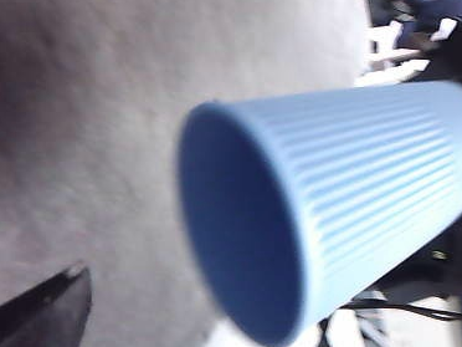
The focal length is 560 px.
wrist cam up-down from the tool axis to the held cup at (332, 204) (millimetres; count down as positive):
-7
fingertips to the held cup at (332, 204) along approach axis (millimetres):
22
